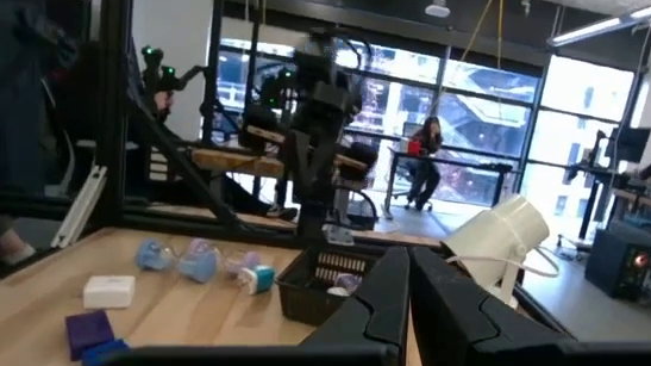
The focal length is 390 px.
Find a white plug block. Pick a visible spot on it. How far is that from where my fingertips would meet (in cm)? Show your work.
Where the fingertips would meet: at (416, 265), depth ≈ 10.9 cm
White plug block: at (110, 289), depth ≈ 44.1 cm
Ahead = object depth − fingertip depth = 44.1 − 10.9 = 33.2 cm
Right of the fingertips ≈ -32.2 cm
Down from the fingertips ≈ 8.5 cm
Total distance = √(ahead² + right² + down²) = √(33.2² + (-32.2)² + 8.5²) = 47.0 cm
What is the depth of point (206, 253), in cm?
55.9
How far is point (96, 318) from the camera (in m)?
0.396
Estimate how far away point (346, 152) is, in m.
0.551
